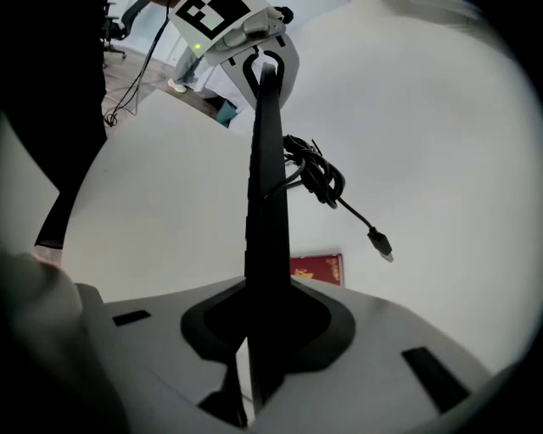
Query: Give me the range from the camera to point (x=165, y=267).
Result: About 28.1 cm.
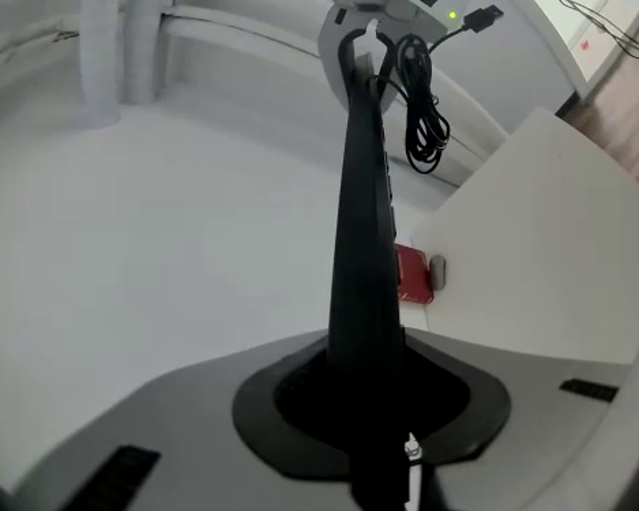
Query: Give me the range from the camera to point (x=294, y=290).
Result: About 44.0 cm.
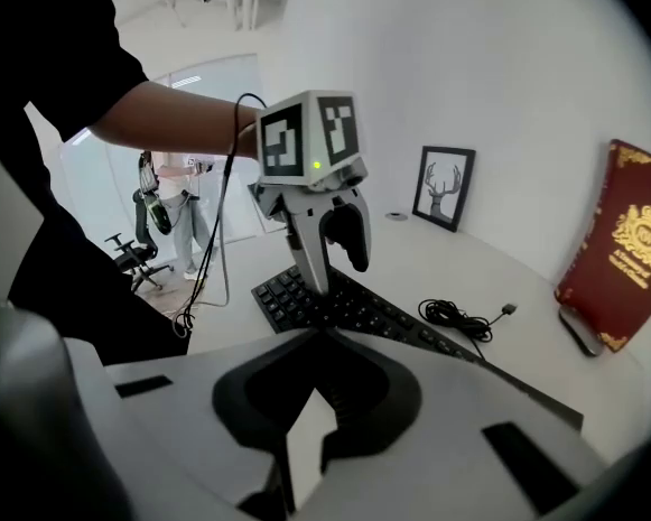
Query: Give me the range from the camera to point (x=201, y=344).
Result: About 19.2 cm.
